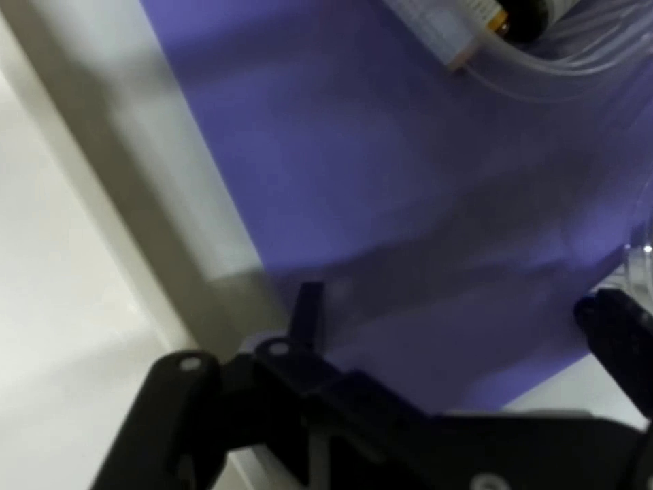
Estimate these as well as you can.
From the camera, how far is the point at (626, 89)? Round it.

Maybe 19 cm.

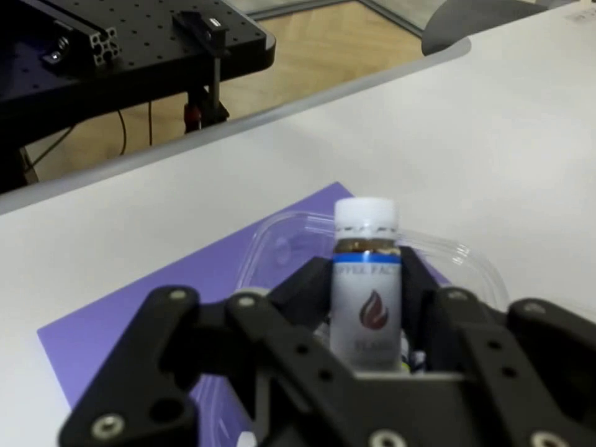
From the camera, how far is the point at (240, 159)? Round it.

Maybe 42 cm.

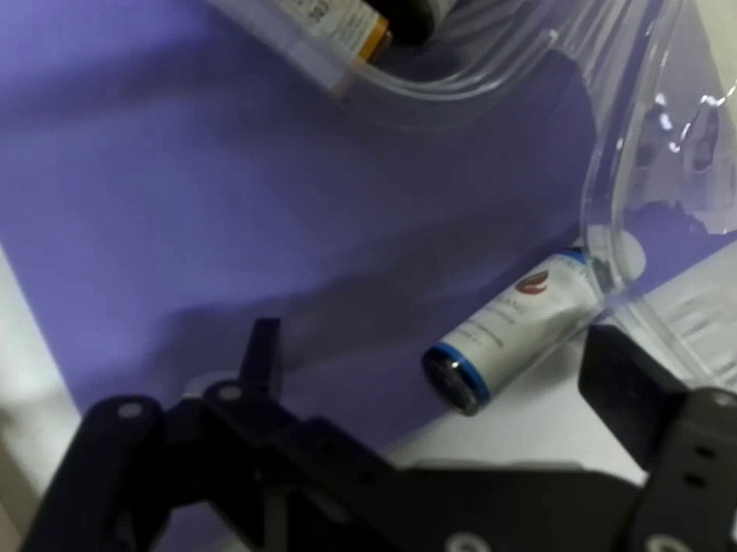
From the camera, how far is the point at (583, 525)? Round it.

Maybe 9 cm.

